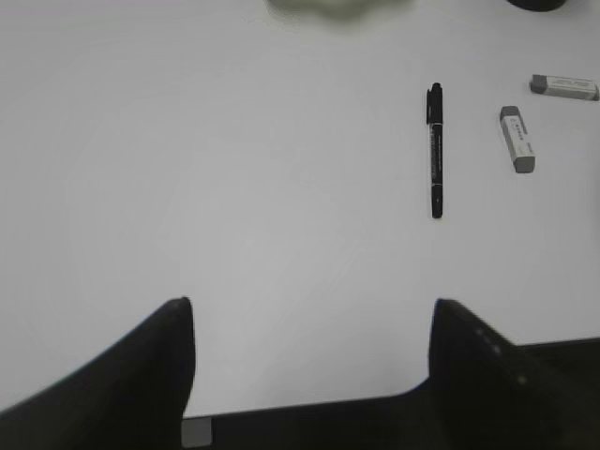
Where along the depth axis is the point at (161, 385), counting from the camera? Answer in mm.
97
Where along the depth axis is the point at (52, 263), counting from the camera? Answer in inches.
14.2
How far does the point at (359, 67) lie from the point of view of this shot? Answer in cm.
46.0
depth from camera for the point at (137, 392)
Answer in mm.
85
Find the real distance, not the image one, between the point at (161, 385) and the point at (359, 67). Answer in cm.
41.4
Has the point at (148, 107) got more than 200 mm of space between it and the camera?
Yes.
